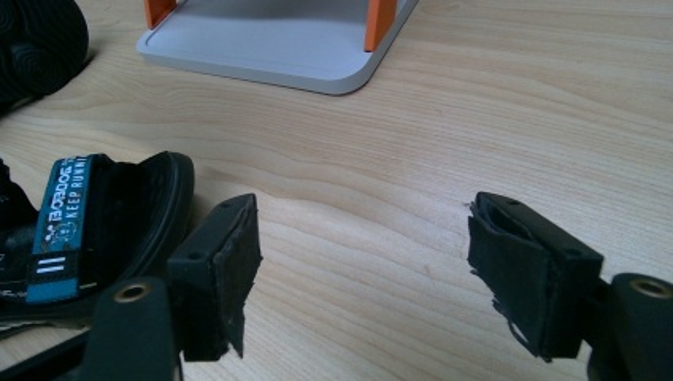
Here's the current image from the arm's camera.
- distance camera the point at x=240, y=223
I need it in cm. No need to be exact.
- I'd estimate 8 cm.
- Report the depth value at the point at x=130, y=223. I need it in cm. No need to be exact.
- It's about 18 cm away.
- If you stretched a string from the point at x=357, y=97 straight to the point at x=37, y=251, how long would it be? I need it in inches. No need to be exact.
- Roughly 7 in.
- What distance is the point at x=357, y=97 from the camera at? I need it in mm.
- Roughly 232 mm from the viewpoint.
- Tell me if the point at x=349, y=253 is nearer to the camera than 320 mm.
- yes
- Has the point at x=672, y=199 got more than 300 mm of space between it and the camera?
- no
